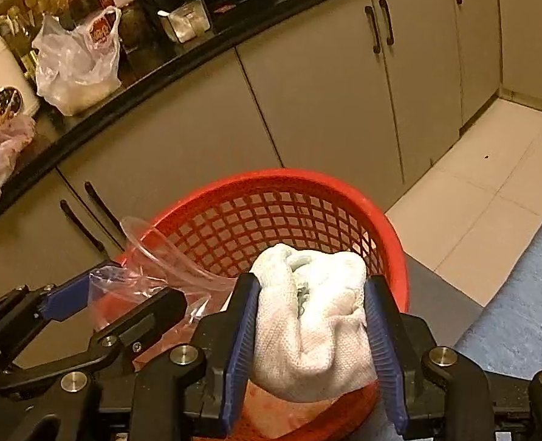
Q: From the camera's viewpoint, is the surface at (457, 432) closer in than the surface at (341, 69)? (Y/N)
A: Y.
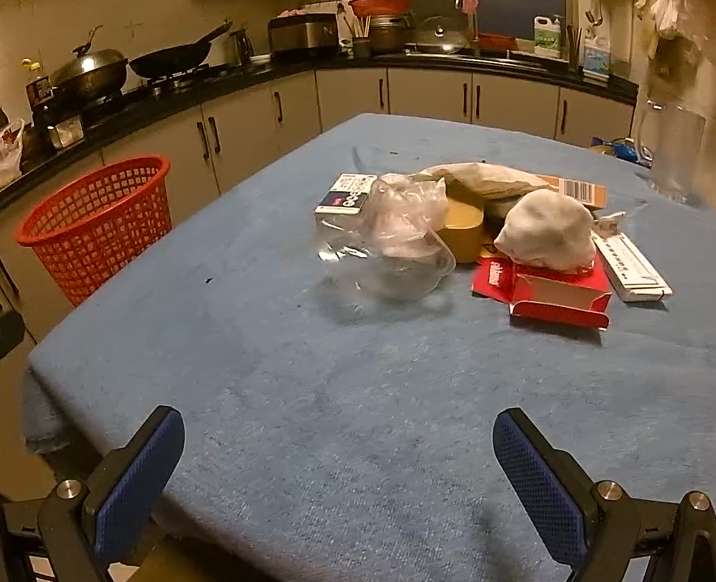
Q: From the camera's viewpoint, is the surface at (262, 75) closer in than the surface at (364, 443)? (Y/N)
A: N.
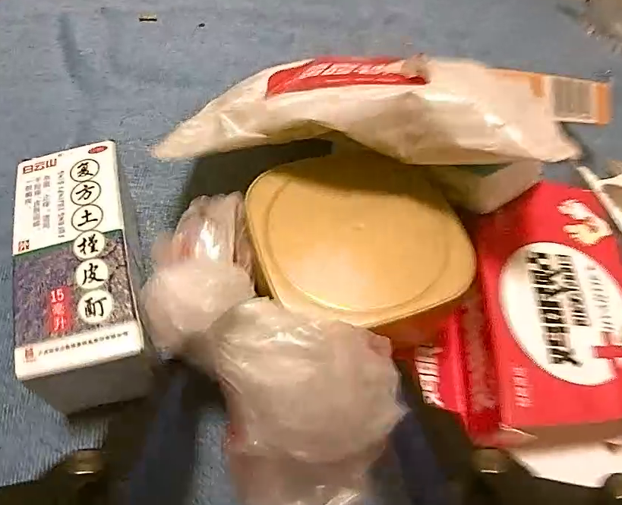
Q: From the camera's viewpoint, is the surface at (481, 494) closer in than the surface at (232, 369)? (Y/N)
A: Y.
